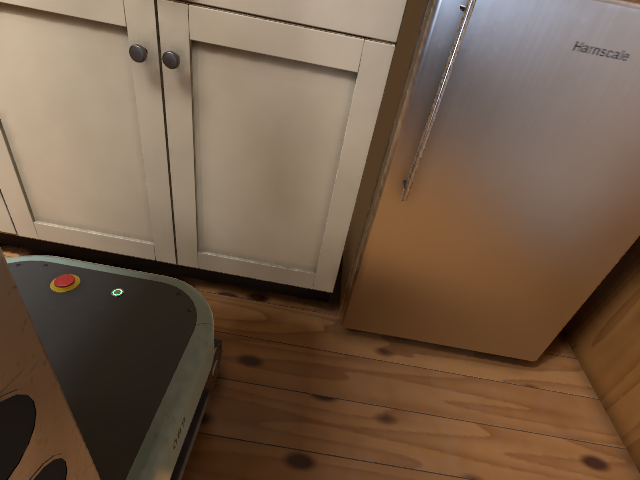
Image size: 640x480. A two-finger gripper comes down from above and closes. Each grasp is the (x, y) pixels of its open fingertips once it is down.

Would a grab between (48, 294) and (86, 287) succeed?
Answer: No

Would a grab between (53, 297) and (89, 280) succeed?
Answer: No

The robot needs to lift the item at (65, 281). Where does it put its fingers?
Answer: [[46, 288], [82, 278]]

